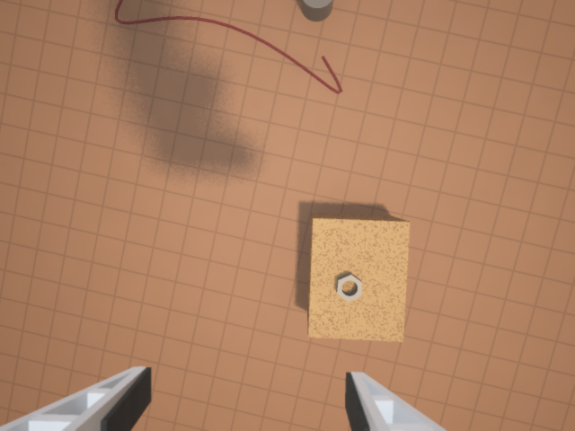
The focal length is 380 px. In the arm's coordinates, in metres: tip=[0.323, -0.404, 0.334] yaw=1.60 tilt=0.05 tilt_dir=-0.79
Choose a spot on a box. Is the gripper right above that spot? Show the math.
Box: pixel (367, 261)
Going straight down, the gripper lands at: (292, 228)
Gap right in the image: about 0.085 m
Gap up in the image: about -0.025 m
Image right, in the arm's axes = (cos(yaw), sin(yaw)) = (cos(1.60), sin(1.60)) = (-0.029, 1.000)
Image up, in the arm's axes = (-sin(yaw), cos(yaw)) = (-1.000, -0.029)
Move = gap right * image right + gap up * image up = 0.085 * (-0.029, 1.000) + (-0.025) * (-1.000, -0.029) = (0.023, 0.086) m
Goal = tip + move = (0.323, -0.404) + (0.023, 0.086) = (0.346, -0.318) m
Length of the move = sqrt(0.023^2 + 0.086^2) = 0.089 m
Lined up (within 0.02 m)? 0.089 >= 0.02, so no
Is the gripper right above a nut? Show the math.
Nut: pixel (352, 294)
Going straight down, the gripper lands at: (292, 228)
Gap right in the image: about 0.069 m
Gap up in the image: about -0.059 m
Image right, in the arm's axes = (cos(yaw), sin(yaw)) = (cos(1.60), sin(1.60)) = (-0.029, 1.000)
Image up, in the arm's axes = (-sin(yaw), cos(yaw)) = (-1.000, -0.029)
Move = gap right * image right + gap up * image up = 0.069 * (-0.029, 1.000) + (-0.059) * (-1.000, -0.029) = (0.057, 0.071) m
Goal = tip + move = (0.323, -0.404) + (0.057, 0.071) = (0.380, -0.333) m
Length of the move = sqrt(0.057^2 + 0.071^2) = 0.091 m
Lined up (within 0.02 m)? 0.091 >= 0.02, so no
